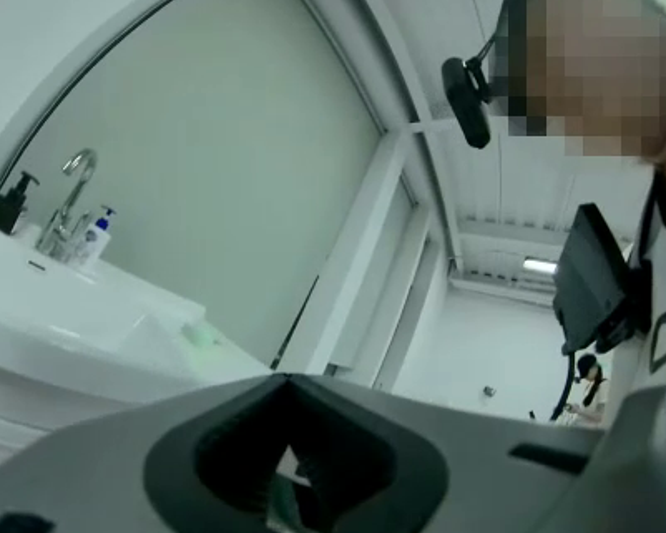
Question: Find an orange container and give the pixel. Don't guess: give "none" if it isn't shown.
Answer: none

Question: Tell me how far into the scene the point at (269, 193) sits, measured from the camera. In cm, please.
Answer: roughly 117.9 cm

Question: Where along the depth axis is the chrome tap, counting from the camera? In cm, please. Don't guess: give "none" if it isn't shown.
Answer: roughly 37.6 cm

